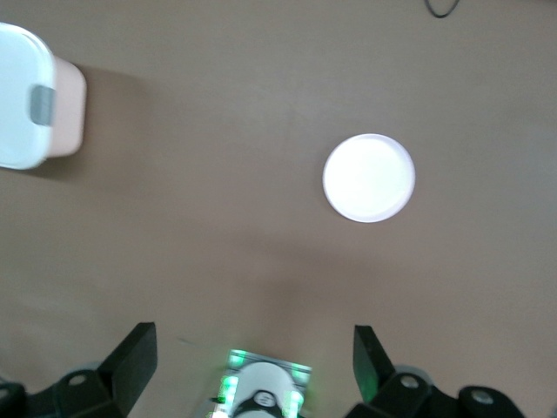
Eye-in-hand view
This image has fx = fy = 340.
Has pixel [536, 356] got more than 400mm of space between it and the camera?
yes

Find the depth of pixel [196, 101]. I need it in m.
0.716m

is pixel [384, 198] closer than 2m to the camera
yes

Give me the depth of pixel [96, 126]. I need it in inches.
29.1in

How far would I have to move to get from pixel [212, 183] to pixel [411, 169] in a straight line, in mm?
423mm

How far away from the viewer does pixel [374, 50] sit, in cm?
67.9cm

